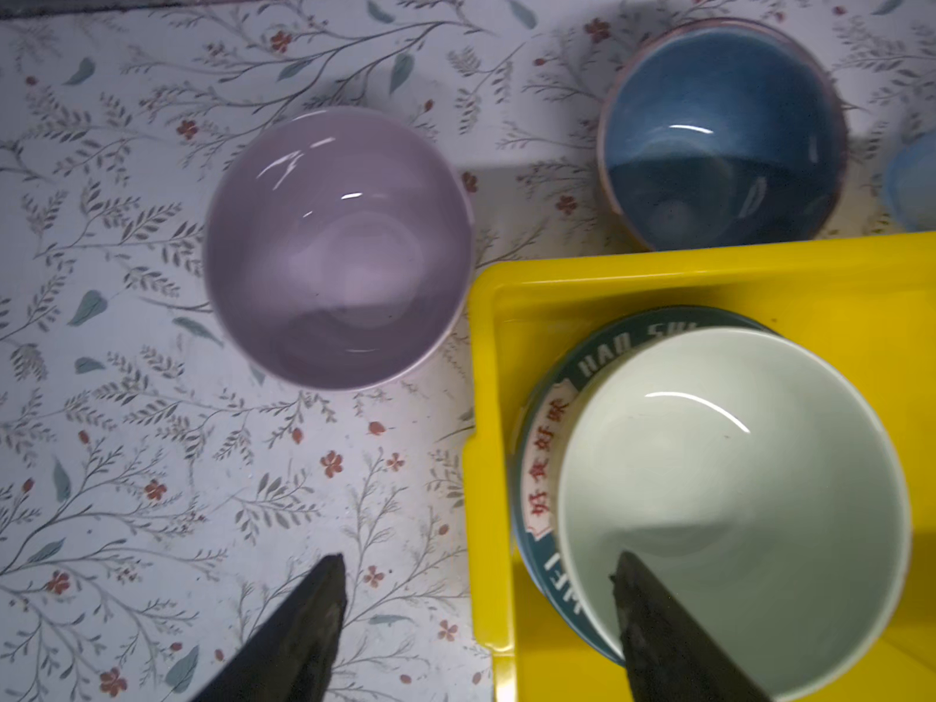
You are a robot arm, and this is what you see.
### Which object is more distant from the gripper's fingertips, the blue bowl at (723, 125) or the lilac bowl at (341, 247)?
the blue bowl

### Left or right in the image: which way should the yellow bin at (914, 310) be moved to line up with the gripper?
left

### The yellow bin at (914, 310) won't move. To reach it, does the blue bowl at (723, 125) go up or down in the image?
down

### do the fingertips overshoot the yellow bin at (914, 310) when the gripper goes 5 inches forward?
no

